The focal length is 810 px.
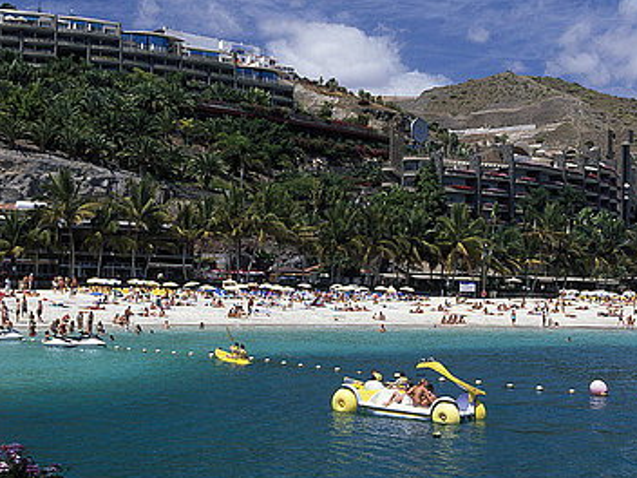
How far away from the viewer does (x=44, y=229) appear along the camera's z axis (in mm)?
74276

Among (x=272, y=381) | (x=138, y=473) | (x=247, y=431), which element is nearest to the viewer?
(x=138, y=473)

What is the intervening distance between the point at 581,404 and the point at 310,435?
13.1 meters

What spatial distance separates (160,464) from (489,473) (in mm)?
8682

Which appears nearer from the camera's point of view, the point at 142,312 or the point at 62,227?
the point at 142,312

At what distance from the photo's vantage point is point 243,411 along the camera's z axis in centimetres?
2873

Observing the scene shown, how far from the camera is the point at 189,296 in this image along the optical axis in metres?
69.8

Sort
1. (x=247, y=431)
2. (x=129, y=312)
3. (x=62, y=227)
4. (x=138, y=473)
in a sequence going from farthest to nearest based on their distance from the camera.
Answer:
(x=62, y=227), (x=129, y=312), (x=247, y=431), (x=138, y=473)

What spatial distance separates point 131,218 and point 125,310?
24921 mm

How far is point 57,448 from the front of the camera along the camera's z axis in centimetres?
2233

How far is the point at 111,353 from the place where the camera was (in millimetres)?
43728

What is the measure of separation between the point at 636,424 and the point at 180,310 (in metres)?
39.3

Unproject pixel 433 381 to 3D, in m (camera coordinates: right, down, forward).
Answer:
(5.47, 6.75, 38.47)

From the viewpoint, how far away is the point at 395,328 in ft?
209

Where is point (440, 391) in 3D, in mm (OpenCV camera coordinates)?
(5447, 6810, 36062)

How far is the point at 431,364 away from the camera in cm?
2973

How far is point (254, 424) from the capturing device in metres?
26.6

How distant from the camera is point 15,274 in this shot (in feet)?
248

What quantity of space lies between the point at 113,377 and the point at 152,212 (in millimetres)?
45525

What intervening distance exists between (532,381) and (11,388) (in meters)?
22.9

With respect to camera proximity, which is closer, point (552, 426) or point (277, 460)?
point (277, 460)

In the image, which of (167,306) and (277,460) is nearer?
(277,460)

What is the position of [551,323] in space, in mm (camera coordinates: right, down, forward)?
(20113, 7277, 69639)
